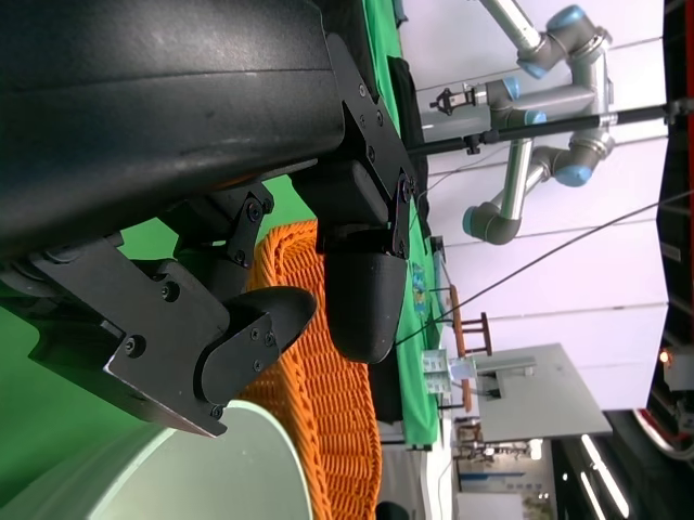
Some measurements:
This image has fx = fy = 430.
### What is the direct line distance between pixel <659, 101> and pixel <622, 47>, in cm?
My estimate is 24.4 cm.

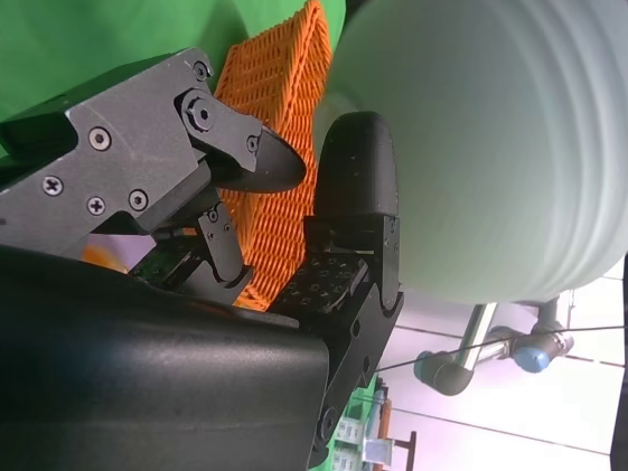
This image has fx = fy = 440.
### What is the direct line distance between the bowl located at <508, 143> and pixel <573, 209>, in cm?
My estimate is 3.8 cm.

